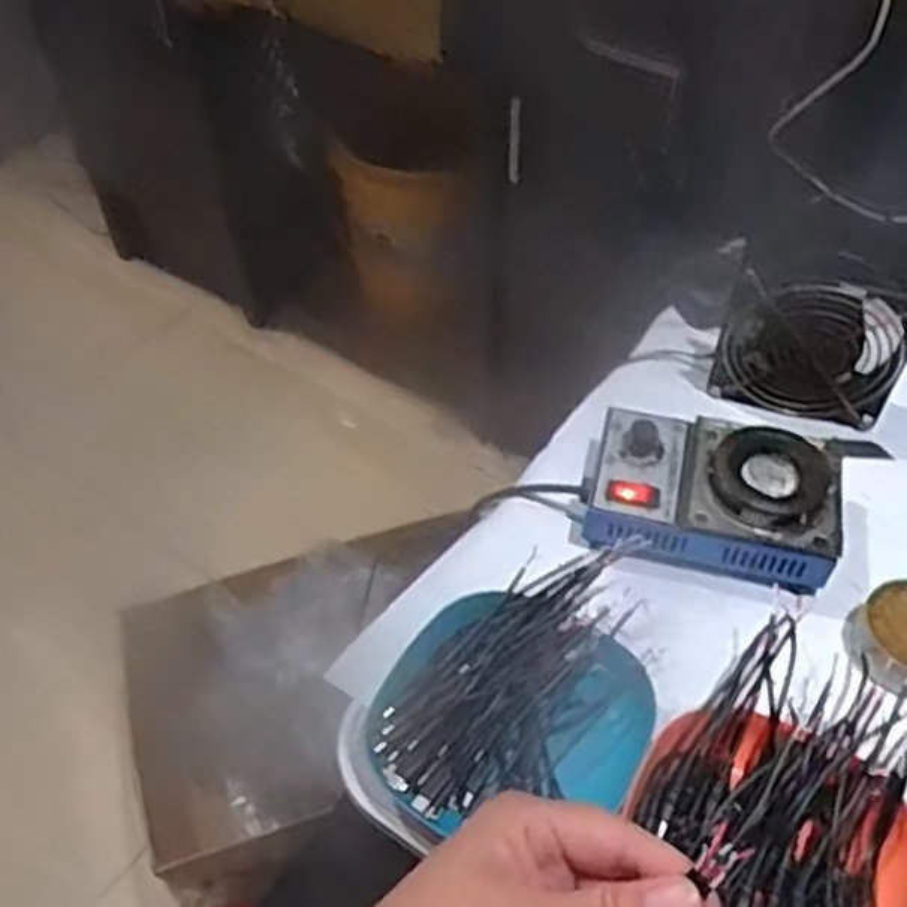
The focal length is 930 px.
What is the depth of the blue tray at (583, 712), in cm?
50.9
